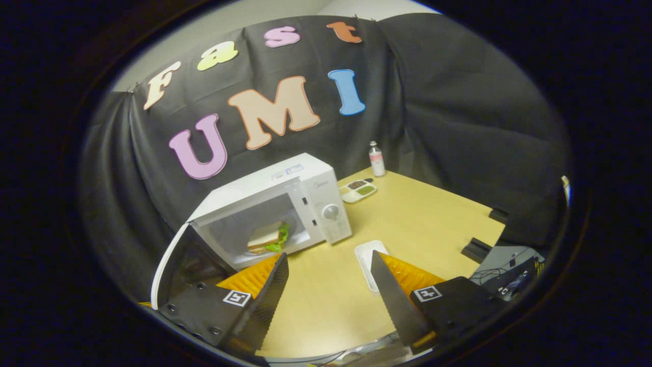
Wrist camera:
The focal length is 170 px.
Nearer to camera: the surface at (367, 253), or the surface at (373, 103)? Tell me briefly. Looks like the surface at (367, 253).
what's the real distance the surface at (249, 163) to the surface at (199, 142)
Give it in meters. Tell me briefly. Approximately 0.283 m.
For this image, is the surface at (308, 274) less than 0.3 m away from the camera? no
Estimate how far the surface at (373, 103) lies from the surface at (421, 89) in the physical scene. Give it in meters. Tell me briefly. My estimate is 0.324 m.
How far into the scene is the surface at (249, 163), counting from the camera in meters? Tell me briefly. 0.677 m, roughly.
Compare the surface at (281, 178) with the surface at (199, 142): which one is closer to the camera? Tell me briefly. The closer one is the surface at (281, 178).
